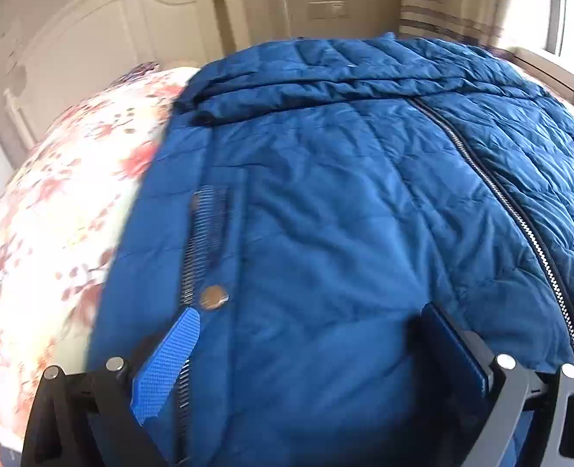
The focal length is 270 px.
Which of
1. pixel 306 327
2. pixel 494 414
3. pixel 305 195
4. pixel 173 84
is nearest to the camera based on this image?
pixel 494 414

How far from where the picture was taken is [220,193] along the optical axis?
0.17 metres

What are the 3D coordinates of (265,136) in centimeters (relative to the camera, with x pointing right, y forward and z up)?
(-1.8, 19.9, 7.5)

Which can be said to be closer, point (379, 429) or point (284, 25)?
point (379, 429)

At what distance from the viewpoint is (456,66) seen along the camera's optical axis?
216 millimetres

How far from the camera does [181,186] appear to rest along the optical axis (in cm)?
18.3

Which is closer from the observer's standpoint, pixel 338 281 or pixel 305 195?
pixel 338 281

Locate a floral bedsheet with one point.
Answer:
[50, 206]

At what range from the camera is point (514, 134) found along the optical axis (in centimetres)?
16.0

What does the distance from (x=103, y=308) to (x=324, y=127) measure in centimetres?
19.5

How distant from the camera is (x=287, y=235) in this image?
0.433 feet

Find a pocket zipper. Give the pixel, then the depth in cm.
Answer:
(207, 233), 14.9 cm

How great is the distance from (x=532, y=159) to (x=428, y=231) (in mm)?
135

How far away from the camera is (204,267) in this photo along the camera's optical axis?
0.439ft

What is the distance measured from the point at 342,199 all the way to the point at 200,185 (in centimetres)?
9.9

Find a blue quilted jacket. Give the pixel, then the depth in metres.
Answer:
(333, 206), 0.137 metres

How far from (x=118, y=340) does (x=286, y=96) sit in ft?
0.76

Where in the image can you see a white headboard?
[115,19]

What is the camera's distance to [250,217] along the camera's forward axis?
5.75 inches

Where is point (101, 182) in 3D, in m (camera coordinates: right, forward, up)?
(-0.207, 0.241, 0.055)

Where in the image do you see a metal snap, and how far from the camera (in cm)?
(214, 297), 12.1 cm

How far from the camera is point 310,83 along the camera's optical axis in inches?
9.00
